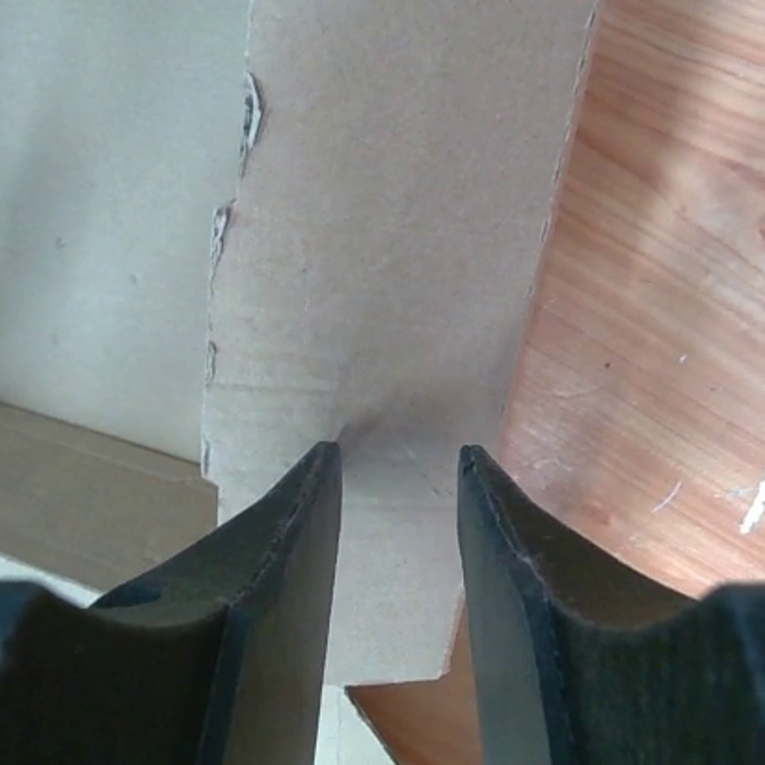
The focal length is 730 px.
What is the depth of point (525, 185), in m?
0.133
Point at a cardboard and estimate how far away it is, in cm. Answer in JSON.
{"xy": [419, 53], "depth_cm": 12.3}
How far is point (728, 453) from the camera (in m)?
0.206
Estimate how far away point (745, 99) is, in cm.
17.5
